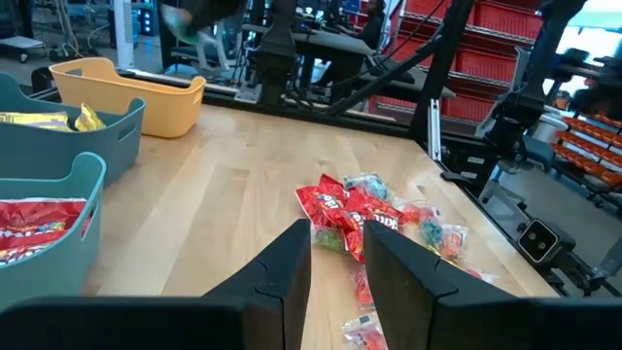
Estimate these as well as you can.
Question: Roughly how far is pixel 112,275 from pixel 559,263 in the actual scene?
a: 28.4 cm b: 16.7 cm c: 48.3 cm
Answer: c

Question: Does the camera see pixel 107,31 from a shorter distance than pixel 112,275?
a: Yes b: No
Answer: b

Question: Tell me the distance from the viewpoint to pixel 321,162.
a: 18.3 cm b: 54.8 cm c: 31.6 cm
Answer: b

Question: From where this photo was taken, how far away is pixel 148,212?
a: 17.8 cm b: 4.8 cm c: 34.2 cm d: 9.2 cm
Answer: c

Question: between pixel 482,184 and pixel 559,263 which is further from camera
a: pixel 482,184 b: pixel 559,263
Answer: a

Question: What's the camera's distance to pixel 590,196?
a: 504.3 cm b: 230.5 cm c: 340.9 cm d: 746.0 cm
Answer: c

